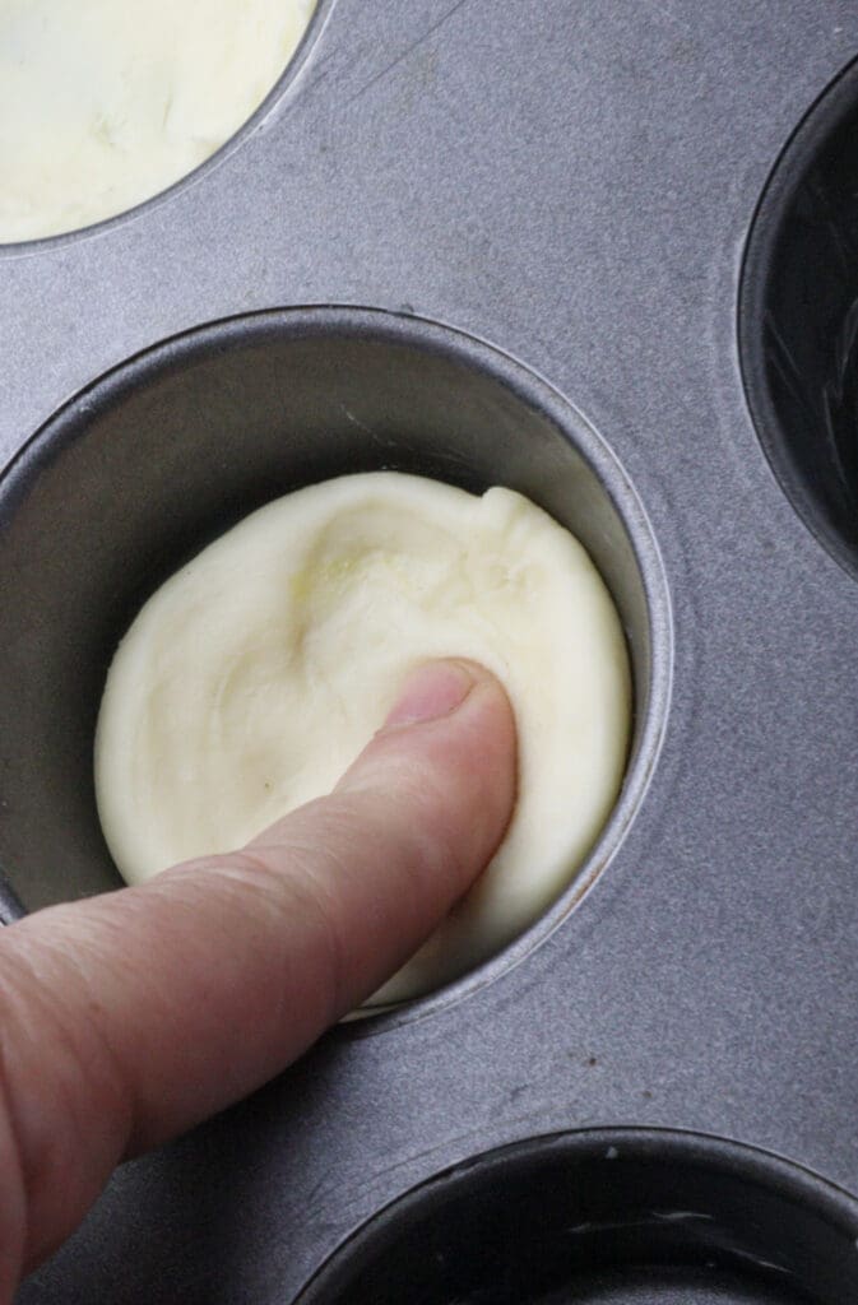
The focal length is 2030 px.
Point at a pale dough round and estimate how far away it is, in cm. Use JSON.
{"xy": [338, 668], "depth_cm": 22.0}
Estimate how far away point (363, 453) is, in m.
0.223
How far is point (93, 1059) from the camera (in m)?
0.163
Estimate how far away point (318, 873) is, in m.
0.183
